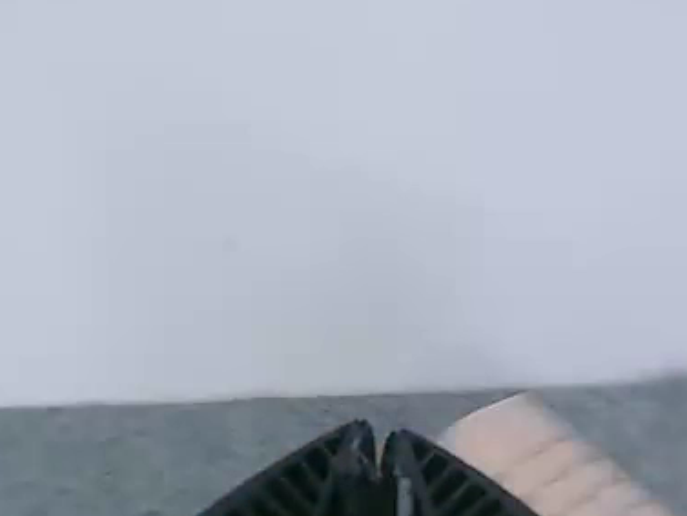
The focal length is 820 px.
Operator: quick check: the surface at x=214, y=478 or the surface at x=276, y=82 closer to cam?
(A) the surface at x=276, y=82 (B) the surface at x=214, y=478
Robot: A
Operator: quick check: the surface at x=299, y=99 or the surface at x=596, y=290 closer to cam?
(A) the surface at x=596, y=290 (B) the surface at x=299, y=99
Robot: B
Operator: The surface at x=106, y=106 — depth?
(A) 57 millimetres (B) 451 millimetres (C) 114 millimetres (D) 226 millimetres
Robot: B
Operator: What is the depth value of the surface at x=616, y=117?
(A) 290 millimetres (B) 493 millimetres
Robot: B
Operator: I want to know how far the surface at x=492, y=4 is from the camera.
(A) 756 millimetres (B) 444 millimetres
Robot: B
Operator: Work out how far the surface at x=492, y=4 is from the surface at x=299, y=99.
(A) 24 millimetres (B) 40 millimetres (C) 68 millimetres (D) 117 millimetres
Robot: D
